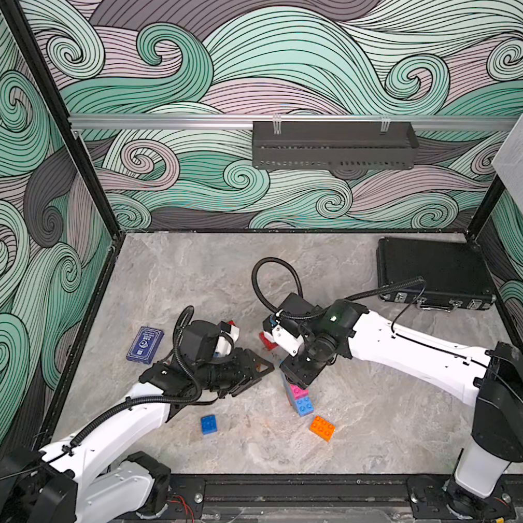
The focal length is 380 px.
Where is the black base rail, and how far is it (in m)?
(242, 495), 0.771 m
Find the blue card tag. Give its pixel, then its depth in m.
(143, 348), 0.945 m
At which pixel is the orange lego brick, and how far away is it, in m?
(319, 426), 0.833 m
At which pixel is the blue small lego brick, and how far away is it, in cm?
(209, 425), 83.5 cm
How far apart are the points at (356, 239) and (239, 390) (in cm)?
65.9
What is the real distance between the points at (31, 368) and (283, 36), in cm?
94.5
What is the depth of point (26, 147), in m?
0.85
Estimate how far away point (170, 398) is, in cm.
58.2
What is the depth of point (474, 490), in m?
0.62
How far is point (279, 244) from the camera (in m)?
1.21
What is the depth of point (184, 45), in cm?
84.8
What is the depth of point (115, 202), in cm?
118.6
